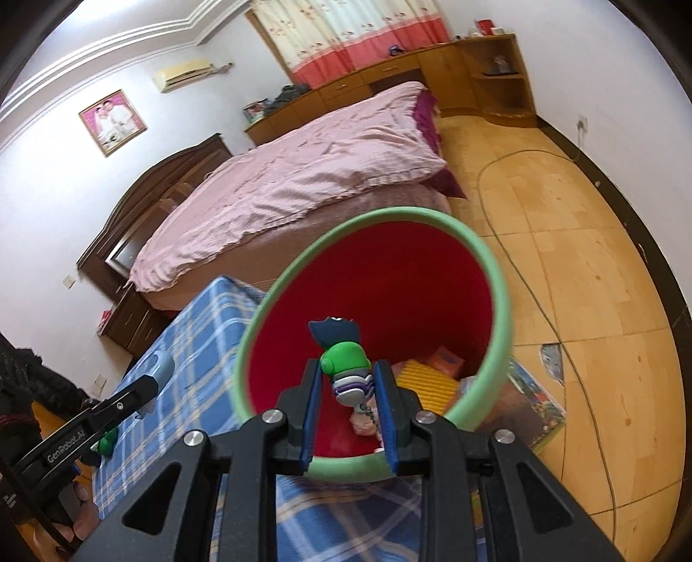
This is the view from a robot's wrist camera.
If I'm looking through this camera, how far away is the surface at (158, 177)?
Its depth is about 179.8 cm.
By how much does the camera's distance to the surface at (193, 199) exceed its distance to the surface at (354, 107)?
Close to 33.5 cm.
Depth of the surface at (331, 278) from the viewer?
Depth: 30.5 cm.
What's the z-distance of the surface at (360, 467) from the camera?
The camera is 12.3 cm from the surface at (360, 467).
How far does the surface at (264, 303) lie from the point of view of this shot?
Depth: 28.0 cm.
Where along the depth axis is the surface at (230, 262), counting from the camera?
It's 90.3 cm away.
